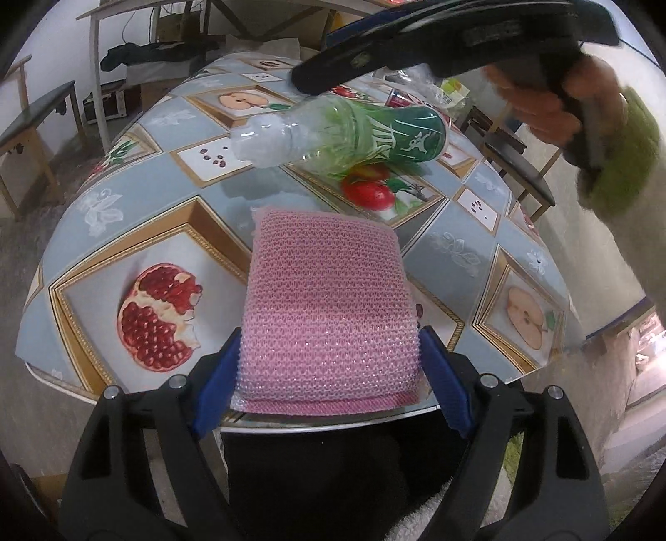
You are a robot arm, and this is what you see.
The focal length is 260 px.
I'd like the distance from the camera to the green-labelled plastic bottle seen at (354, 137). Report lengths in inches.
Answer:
The depth is 6.9 inches.
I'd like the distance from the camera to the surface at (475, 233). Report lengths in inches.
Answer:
The depth is 9.5 inches.
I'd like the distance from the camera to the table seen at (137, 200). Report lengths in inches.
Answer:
The depth is 5.6 inches.
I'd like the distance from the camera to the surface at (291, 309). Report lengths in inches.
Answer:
The depth is 4.1 inches.
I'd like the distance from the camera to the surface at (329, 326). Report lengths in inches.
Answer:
The depth is 4.0 inches.
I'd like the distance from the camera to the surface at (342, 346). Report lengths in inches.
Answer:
The depth is 3.9 inches.
